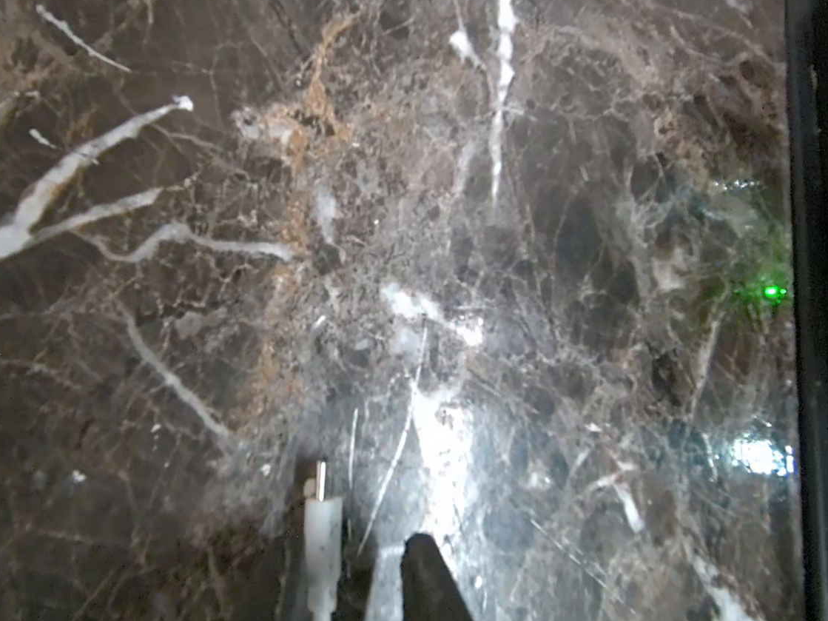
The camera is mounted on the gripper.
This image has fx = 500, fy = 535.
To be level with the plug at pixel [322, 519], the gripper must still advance 1 centimetre.
